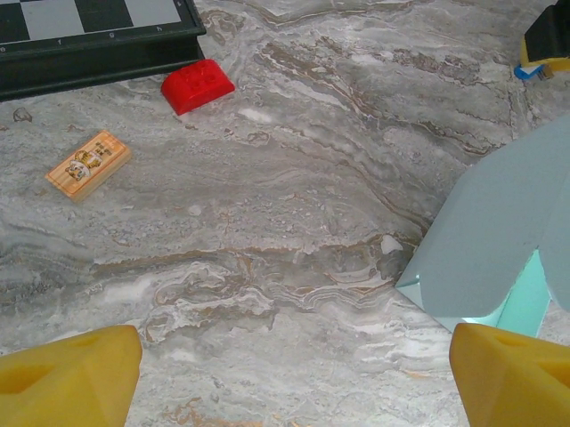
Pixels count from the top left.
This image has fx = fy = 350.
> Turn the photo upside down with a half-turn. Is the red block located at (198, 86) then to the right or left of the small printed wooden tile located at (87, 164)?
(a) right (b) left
b
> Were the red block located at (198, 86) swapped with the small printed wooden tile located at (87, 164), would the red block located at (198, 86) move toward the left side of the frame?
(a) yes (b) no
a
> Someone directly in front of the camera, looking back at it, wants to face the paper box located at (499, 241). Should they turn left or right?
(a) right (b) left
b
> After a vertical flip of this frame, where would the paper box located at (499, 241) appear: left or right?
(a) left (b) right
b
